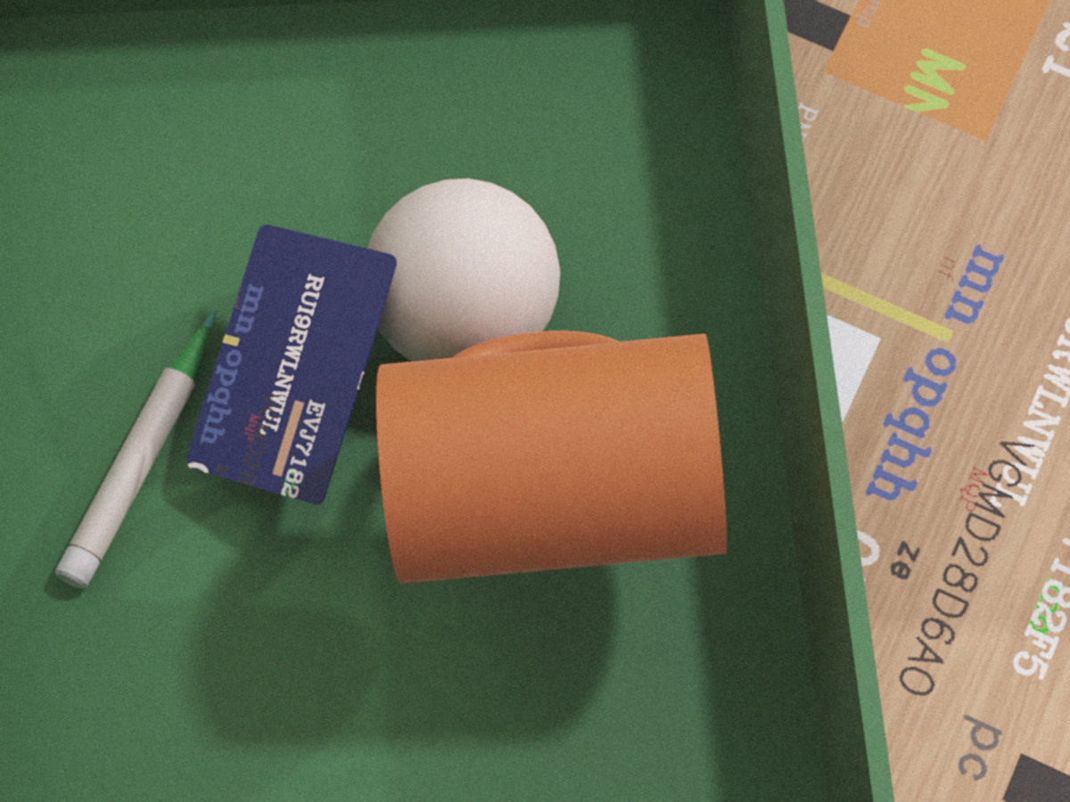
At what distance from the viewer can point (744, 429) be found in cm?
82.2

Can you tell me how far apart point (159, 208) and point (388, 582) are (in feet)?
0.534

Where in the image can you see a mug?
(550, 455)

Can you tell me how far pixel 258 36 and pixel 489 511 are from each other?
26.0cm

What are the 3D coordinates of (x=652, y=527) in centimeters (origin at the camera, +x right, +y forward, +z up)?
(3.5, 69.8, -3.8)

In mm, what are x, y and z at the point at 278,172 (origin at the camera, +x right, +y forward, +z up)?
(-92, 852, 83)

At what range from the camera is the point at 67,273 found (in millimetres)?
833

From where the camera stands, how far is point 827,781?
2.535 ft

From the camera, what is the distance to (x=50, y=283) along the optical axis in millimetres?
831

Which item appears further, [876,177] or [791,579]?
[876,177]

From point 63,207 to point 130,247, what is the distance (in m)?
0.029

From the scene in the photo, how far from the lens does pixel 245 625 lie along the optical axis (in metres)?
0.787

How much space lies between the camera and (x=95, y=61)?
0.866 m

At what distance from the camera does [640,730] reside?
2.556 feet

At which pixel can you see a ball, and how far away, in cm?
[465, 269], 76.9 cm

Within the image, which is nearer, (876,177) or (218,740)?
(218,740)

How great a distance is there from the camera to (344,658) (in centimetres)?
78.4
